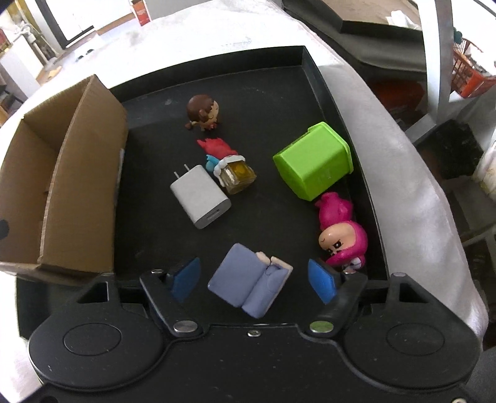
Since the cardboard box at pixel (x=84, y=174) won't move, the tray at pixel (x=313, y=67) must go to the left in the image to meet it.
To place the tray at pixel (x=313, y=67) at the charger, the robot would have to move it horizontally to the left in the image.
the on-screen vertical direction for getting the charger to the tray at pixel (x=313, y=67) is up
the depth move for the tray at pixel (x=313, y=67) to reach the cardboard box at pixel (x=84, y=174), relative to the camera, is closer
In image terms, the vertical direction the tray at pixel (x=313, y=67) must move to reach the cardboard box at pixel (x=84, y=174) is down.
